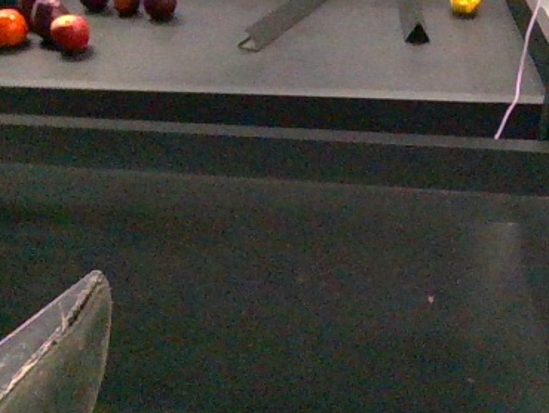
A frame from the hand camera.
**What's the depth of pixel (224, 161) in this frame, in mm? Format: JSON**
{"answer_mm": 822}

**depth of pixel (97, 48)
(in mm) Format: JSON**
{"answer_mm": 1227}

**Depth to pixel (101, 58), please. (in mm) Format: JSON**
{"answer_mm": 1176}

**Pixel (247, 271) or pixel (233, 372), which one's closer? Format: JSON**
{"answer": "pixel (233, 372)"}

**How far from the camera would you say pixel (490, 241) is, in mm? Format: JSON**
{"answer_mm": 705}

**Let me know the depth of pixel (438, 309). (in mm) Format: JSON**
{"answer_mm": 626}

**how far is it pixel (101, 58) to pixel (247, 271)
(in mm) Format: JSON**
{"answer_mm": 689}

